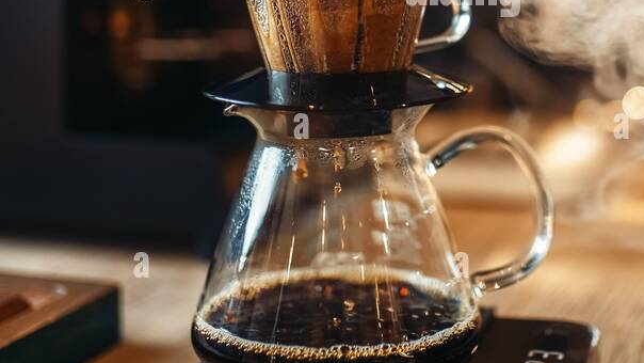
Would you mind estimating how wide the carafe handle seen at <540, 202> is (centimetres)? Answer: 5.1 centimetres.
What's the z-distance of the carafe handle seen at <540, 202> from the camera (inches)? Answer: 33.8 inches.
